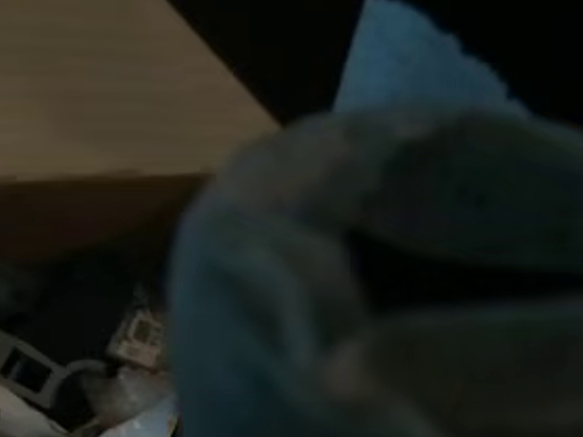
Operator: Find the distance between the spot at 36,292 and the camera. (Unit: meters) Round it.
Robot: 0.77m
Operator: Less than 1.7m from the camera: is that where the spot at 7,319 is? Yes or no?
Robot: yes
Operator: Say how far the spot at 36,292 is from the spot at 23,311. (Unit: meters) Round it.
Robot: 0.03m
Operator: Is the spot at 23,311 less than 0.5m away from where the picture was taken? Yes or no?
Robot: no
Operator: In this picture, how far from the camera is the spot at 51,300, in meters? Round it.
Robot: 0.76m
